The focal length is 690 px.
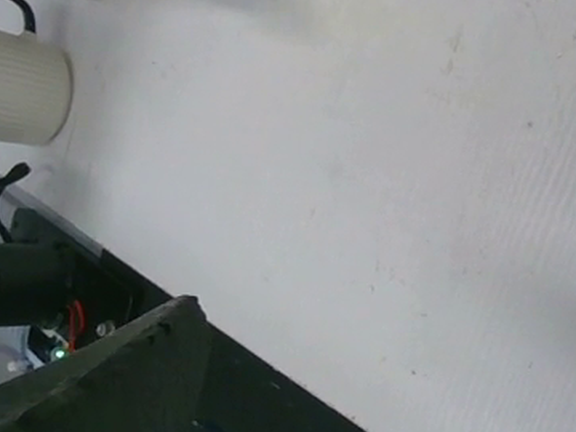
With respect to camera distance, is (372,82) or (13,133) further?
(13,133)

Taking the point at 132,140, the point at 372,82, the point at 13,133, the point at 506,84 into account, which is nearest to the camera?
the point at 506,84

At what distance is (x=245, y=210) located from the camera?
0.43 meters

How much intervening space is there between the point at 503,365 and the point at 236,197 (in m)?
0.21

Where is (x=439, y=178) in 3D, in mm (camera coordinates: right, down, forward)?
(75, -19, 333)

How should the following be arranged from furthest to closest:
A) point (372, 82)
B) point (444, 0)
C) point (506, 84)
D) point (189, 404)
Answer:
point (372, 82) > point (444, 0) > point (506, 84) > point (189, 404)

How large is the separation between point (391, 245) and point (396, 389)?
0.238 feet

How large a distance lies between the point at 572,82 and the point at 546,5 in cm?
3.9

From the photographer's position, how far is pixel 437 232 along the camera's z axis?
13.04 inches

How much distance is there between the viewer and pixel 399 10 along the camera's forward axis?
0.36 m

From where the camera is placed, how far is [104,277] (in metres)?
0.54

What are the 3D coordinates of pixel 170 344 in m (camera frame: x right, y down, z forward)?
(-0.020, 0.023, 0.129)

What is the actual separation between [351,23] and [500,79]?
0.10 m

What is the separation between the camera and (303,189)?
0.40 meters

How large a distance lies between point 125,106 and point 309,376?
10.49 inches

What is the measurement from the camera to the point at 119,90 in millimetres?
552

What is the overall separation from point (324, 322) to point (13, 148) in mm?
410

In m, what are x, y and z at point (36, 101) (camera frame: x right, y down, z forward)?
(-0.193, -0.090, 0.583)

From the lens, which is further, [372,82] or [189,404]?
[372,82]

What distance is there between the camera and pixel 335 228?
0.38 m

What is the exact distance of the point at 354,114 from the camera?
0.38m

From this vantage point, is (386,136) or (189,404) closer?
(189,404)

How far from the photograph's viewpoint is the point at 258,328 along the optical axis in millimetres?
419
